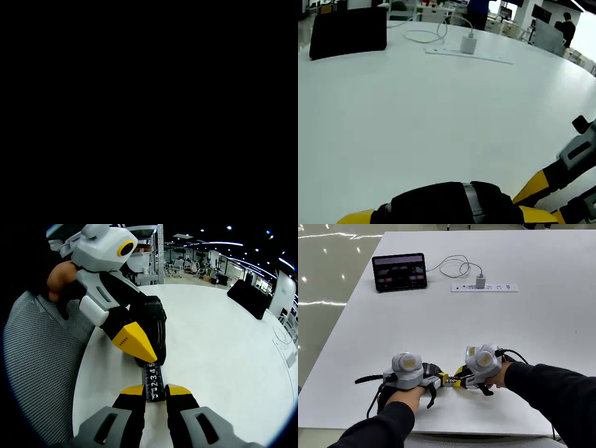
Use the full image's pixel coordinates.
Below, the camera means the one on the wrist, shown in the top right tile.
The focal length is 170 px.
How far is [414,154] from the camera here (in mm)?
185

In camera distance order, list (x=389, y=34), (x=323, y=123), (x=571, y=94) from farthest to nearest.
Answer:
(x=389, y=34), (x=571, y=94), (x=323, y=123)

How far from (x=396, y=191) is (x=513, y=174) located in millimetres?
132

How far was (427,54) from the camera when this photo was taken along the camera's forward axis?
0.44 meters

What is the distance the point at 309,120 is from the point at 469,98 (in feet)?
0.87

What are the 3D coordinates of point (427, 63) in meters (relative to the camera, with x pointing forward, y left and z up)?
(0.388, 0.046, 0.113)

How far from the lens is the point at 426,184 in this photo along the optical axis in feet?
0.52

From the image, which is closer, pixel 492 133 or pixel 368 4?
pixel 492 133

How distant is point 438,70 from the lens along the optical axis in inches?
14.45

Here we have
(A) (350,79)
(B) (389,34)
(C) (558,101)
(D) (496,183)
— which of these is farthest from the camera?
(B) (389,34)

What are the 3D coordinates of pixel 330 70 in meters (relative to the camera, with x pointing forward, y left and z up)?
(0.312, 0.260, 0.098)

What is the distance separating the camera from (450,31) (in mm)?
745

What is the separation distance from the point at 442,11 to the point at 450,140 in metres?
3.48

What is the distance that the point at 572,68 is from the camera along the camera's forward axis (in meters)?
0.83

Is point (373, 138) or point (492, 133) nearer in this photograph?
point (373, 138)

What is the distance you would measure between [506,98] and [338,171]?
0.30 meters

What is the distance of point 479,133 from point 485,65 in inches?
10.52

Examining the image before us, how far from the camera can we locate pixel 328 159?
15.6cm

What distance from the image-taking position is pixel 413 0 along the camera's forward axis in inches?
101.04

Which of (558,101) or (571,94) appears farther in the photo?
(571,94)

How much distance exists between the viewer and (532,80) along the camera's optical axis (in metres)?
0.43

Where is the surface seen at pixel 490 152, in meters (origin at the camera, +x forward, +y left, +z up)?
(0.205, -0.054, -0.050)

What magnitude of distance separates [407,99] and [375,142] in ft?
0.31
